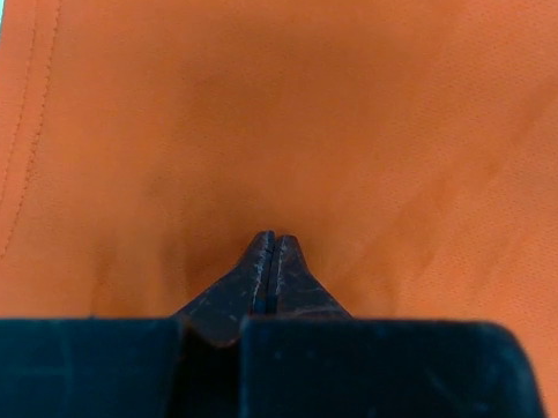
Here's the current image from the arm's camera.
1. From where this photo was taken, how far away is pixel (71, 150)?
Around 151 mm.
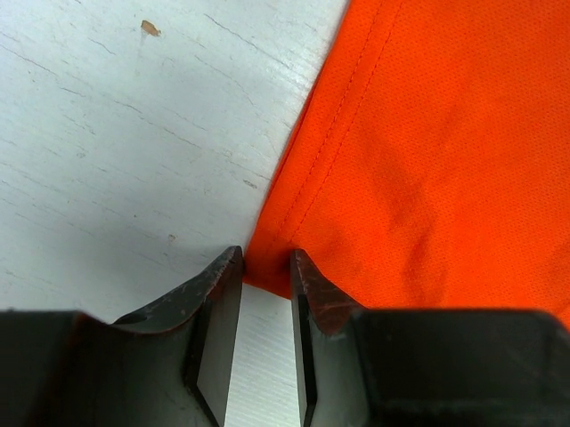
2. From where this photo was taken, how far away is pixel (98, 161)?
Around 137 mm.
